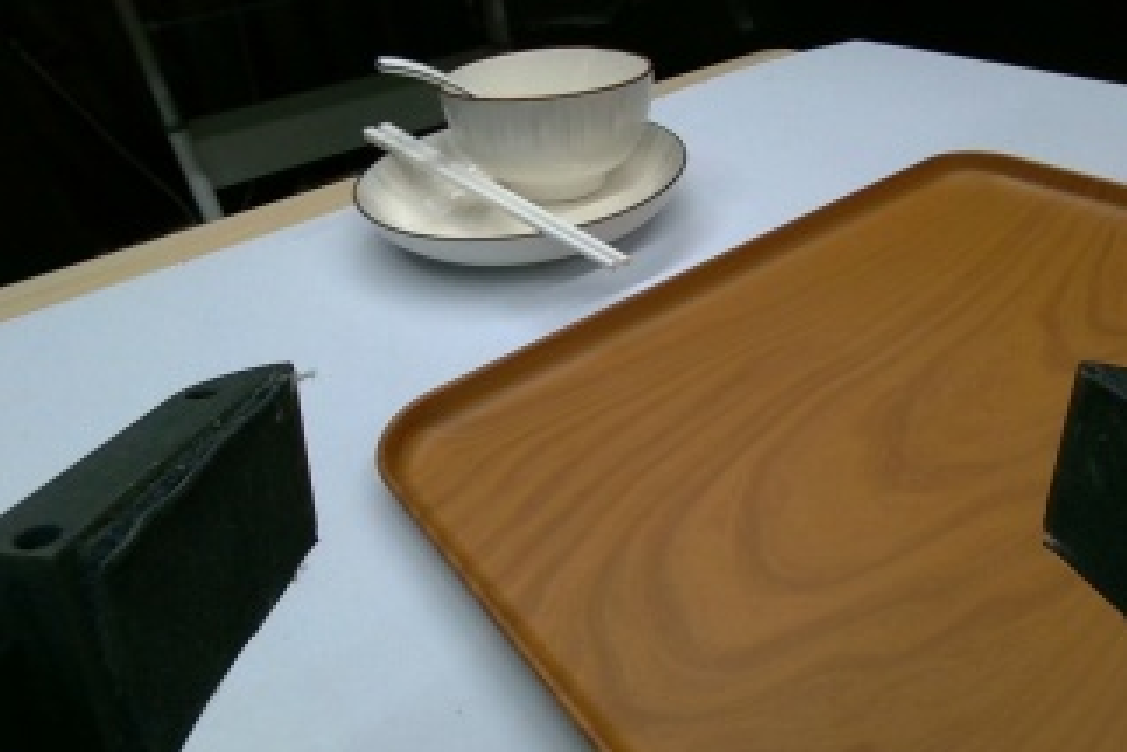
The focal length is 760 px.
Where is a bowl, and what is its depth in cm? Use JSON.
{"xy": [547, 124], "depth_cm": 37.3}
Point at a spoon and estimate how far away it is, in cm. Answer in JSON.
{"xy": [397, 64], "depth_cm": 38.7}
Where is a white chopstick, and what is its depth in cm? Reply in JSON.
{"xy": [386, 134], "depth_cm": 45.4}
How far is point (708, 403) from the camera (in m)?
0.285
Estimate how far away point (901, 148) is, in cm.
48.2
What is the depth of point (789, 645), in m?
0.203
